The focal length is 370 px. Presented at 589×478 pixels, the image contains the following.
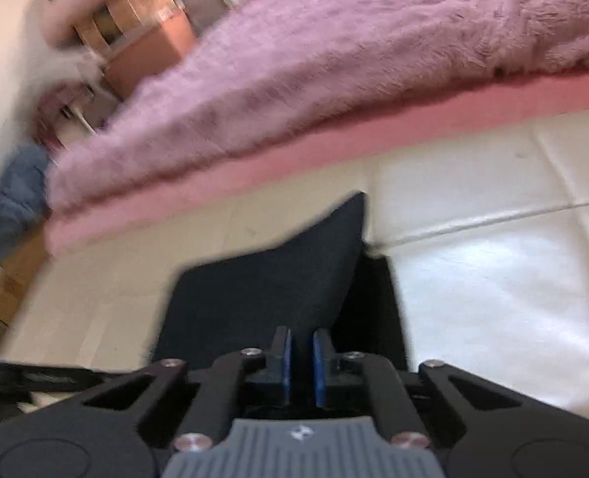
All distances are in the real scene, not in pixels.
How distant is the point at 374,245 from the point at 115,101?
2.295m

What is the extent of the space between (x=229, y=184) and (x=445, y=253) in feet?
1.178

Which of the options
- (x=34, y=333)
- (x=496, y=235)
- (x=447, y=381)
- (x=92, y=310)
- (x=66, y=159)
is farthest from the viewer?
(x=66, y=159)

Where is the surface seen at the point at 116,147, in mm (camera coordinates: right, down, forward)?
(-346, -179, 646)

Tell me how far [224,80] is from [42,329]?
23.03 inches

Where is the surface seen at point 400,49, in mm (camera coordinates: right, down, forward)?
(138, -251, 428)

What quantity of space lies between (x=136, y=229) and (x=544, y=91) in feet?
2.252

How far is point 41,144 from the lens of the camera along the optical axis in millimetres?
1438

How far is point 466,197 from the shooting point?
327mm

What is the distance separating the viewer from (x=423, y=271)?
0.300m

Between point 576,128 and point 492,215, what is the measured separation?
0.562 feet

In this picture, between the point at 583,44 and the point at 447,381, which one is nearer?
the point at 447,381

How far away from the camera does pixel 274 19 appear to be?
1.062 metres

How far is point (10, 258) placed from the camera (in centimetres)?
122.4

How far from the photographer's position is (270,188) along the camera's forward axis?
499 mm

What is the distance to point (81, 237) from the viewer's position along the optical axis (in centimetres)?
74.1

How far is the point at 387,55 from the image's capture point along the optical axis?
43.6cm

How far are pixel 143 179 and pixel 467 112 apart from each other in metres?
0.555

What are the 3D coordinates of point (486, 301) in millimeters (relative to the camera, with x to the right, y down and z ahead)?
(147, 47, 253)

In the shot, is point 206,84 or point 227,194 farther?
point 206,84

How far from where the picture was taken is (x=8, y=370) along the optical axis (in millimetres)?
161

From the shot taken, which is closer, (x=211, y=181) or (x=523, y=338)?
(x=523, y=338)

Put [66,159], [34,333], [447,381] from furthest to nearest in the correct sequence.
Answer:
[66,159] > [34,333] > [447,381]
